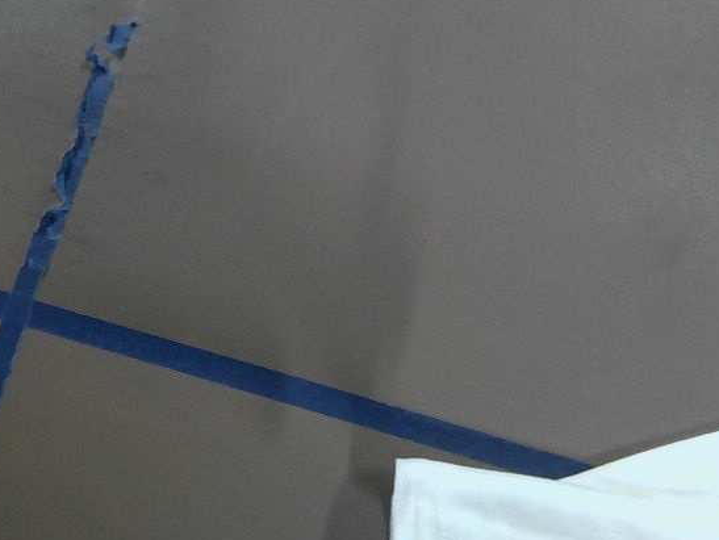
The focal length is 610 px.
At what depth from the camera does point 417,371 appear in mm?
218

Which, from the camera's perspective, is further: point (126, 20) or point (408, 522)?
point (126, 20)

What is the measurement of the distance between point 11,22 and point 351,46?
5.14 inches

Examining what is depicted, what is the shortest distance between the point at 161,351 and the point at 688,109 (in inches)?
8.43

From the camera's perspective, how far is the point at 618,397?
21.7 centimetres

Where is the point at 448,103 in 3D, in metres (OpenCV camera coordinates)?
(0.034, -0.063, 0.230)

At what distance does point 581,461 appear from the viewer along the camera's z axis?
8.45 inches

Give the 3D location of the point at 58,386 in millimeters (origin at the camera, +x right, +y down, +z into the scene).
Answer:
(-106, 41, 216)

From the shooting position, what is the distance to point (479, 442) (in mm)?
215

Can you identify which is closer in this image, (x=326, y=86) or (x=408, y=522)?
(x=408, y=522)

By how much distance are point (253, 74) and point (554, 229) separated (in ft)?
0.414

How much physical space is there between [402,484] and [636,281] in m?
0.111

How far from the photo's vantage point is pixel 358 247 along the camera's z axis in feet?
0.731

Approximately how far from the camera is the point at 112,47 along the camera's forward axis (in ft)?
0.759

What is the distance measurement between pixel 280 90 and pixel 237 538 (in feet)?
0.530

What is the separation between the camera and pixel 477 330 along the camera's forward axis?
0.720 ft

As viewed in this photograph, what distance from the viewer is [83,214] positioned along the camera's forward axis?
224 millimetres

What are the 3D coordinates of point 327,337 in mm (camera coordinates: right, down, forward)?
(-11, 24, 219)

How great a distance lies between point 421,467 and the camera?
21.3 centimetres

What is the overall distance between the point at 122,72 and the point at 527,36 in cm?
15.4
